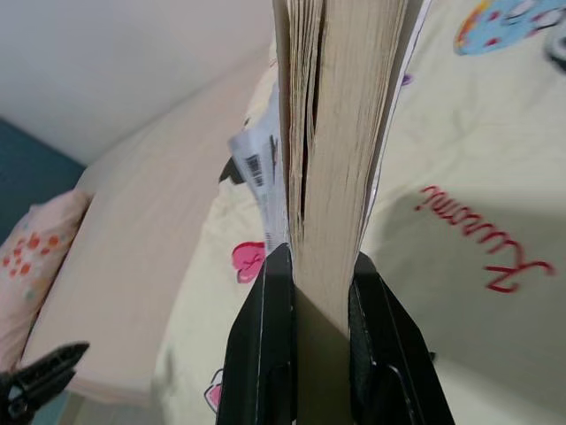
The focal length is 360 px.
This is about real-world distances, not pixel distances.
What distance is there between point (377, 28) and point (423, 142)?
40.4 cm

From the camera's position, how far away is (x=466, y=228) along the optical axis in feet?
1.133

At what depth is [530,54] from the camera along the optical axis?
0.405 metres

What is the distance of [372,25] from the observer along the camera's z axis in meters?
0.069

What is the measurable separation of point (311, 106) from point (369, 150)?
0.015m

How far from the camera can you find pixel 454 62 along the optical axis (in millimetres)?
480

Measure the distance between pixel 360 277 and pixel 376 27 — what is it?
0.164 feet

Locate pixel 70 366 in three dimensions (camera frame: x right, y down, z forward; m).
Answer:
(-0.265, 0.197, 0.444)

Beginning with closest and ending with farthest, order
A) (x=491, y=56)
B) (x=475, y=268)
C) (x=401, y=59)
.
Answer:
(x=401, y=59) < (x=475, y=268) < (x=491, y=56)

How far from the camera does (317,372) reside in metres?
0.074

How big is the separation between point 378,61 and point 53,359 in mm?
508

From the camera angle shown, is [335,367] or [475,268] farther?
[475,268]

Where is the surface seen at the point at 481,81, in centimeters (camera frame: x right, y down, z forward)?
(23.7, -15.1, 43.2)

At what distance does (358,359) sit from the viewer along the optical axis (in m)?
0.069

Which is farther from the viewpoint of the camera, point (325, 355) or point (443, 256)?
point (443, 256)

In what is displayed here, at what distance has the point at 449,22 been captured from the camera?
531 mm

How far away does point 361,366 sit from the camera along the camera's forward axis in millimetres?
68

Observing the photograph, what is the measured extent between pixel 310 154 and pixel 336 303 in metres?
0.032

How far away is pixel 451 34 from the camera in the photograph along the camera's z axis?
514 mm

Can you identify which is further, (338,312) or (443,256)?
(443,256)

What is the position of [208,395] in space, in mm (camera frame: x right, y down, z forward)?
(-99, 247, 469)

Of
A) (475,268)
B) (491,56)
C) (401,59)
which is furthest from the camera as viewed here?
(491,56)
